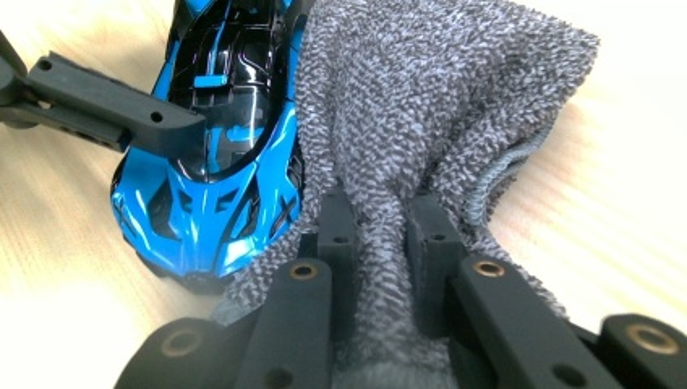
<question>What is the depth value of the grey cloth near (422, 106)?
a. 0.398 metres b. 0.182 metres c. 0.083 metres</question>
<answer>c</answer>
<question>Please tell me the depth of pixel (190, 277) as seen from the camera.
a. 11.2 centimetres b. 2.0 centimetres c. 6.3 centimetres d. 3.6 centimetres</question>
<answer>a</answer>
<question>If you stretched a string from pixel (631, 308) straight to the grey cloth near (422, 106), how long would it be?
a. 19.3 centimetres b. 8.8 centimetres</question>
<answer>b</answer>
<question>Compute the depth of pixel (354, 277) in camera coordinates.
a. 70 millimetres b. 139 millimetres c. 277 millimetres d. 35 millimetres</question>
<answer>a</answer>
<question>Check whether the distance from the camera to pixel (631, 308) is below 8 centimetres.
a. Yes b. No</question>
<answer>b</answer>
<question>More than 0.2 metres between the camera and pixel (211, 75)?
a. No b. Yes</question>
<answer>a</answer>
